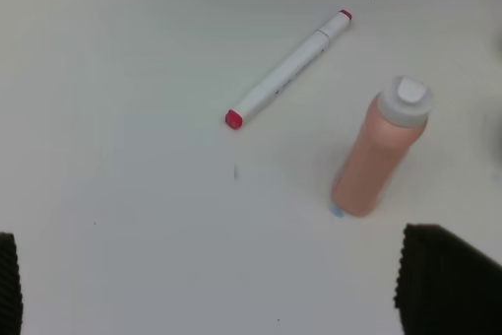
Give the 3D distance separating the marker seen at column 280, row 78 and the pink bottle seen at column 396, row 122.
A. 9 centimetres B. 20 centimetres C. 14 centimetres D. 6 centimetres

C.

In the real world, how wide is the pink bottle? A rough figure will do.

3 centimetres

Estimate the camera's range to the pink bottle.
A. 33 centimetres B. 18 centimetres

A.

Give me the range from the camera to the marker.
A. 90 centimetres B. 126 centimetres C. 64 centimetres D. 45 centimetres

D.

